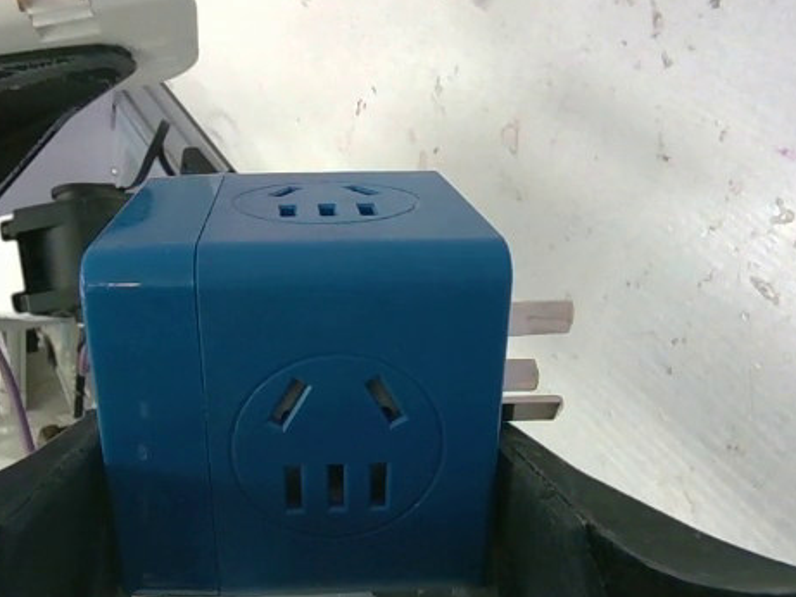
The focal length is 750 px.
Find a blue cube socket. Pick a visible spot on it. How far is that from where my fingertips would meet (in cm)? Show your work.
Where the fingertips would meet: at (302, 415), depth: about 14.9 cm
Blue cube socket: at (299, 294), depth: about 10.1 cm
Ahead = object depth - fingertip depth = 10.1 - 14.9 = -4.8 cm
Right of the fingertips: about 0.1 cm
Down from the fingertips: about -2.2 cm
Straight-line distance = sqrt(ahead^2 + right^2 + down^2) = sqrt((-4.8)^2 + 0.1^2 + (-2.2)^2) = 5.3 cm
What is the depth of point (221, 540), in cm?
11.3
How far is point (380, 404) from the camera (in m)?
0.11
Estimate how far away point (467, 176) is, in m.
0.34
